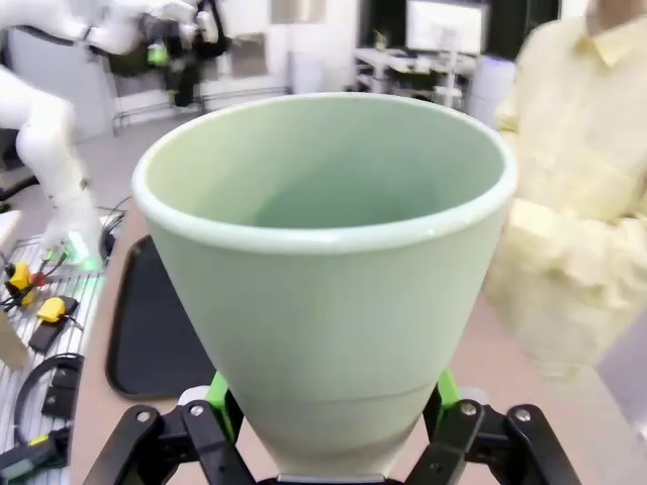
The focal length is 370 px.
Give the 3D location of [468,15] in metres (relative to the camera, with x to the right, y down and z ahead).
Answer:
(1.155, -1.941, 2.349)

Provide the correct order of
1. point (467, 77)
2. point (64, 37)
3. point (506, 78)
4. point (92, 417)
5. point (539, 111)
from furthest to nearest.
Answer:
1. point (467, 77)
2. point (506, 78)
3. point (64, 37)
4. point (539, 111)
5. point (92, 417)

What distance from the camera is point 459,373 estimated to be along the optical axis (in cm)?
42.4

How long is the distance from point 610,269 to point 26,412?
1023mm

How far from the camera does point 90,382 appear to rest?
1.309 feet

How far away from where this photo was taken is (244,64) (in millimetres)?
3616

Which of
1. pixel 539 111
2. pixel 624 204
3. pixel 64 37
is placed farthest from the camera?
pixel 64 37

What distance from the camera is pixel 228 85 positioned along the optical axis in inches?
146.60

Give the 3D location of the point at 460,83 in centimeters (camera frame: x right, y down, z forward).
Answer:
(124.9, -159.8, 297.3)

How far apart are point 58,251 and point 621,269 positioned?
1.15 m

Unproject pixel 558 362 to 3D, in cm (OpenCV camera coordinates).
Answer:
(46.3, 21.0, 60.5)

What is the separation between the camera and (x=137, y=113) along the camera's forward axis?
11.912 feet

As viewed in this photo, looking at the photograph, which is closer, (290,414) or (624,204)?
(290,414)

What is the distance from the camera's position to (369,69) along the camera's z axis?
3208 millimetres

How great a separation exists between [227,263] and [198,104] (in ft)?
14.24

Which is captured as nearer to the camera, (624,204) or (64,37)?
(624,204)

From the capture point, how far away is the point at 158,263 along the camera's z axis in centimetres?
57.9

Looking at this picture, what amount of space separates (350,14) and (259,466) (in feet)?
14.26

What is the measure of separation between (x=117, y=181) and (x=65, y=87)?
1770 millimetres

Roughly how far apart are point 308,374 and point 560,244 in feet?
1.67

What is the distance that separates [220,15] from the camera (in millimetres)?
3142

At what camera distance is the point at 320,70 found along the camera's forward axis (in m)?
3.87

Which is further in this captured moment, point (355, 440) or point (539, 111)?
point (539, 111)
